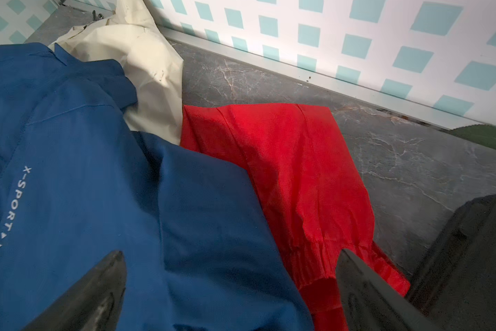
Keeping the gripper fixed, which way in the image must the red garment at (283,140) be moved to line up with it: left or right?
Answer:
Left.
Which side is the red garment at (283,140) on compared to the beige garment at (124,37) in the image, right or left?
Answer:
Right.
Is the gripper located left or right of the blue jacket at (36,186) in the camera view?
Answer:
Right.
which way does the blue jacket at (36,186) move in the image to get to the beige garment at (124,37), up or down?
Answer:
Up.
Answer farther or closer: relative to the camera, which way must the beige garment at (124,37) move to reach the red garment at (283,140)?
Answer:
Closer.
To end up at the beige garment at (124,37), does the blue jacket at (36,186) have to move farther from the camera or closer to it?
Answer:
Farther.
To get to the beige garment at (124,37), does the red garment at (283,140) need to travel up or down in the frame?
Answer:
Up.
